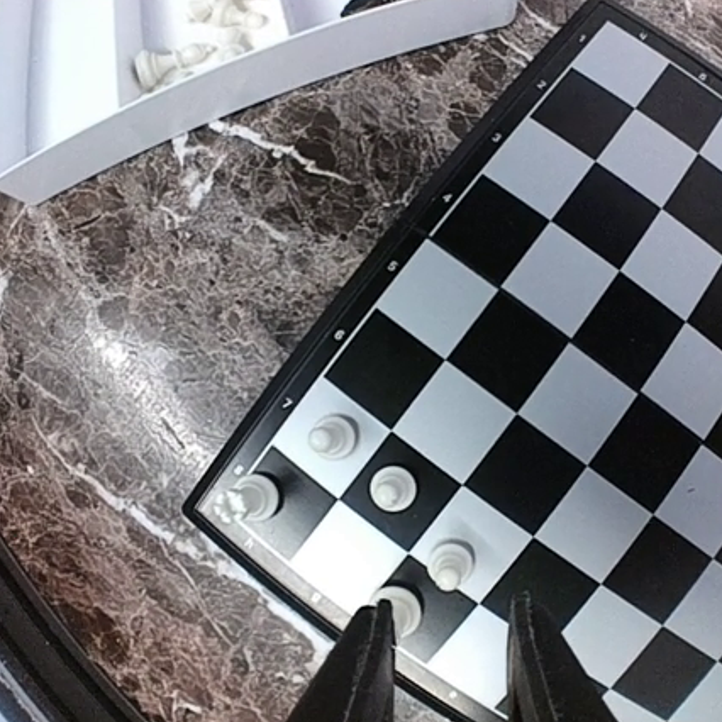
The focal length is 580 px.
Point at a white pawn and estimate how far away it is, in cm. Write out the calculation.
Pixel: (334, 436)
Edges: (309, 437), (358, 437)
Size in the image = 358 - 309 = 49 px
True size ≈ 1.7 cm
Distance from the camera = focal length * true size / size in the image = 580 * 1.7 / 49 = 20.1 cm
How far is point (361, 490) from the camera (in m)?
0.20
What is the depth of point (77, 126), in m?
0.24
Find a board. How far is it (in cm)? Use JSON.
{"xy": [665, 375], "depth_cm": 20.2}
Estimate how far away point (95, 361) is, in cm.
22.6
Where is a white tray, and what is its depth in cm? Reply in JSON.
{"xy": [66, 112], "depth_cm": 24.2}
